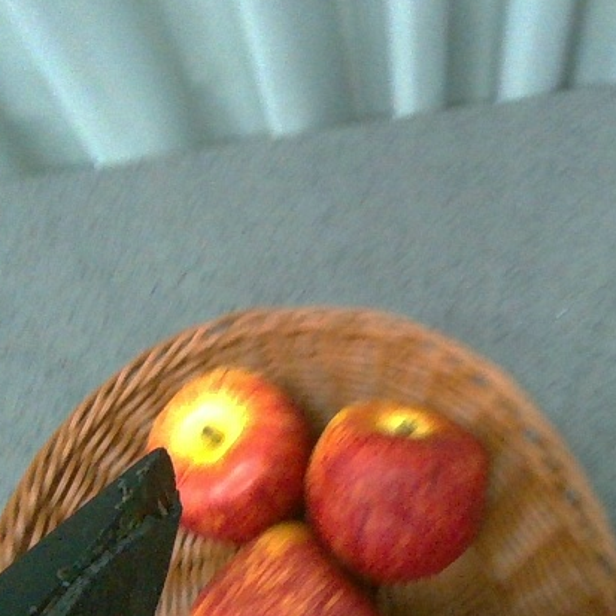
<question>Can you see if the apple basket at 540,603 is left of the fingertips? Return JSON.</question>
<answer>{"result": false}</answer>
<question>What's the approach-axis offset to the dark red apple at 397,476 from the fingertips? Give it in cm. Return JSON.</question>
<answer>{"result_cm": 7.5}</answer>
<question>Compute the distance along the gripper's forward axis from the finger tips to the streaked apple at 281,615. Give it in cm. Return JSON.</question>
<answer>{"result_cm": 4.3}</answer>
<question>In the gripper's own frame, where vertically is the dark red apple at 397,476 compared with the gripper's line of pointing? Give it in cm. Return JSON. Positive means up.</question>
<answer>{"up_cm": -8.0}</answer>
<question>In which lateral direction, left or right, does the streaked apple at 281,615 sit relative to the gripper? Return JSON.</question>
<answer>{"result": "left"}</answer>
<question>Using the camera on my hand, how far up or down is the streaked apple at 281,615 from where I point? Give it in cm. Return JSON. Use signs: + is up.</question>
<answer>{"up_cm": -11.1}</answer>
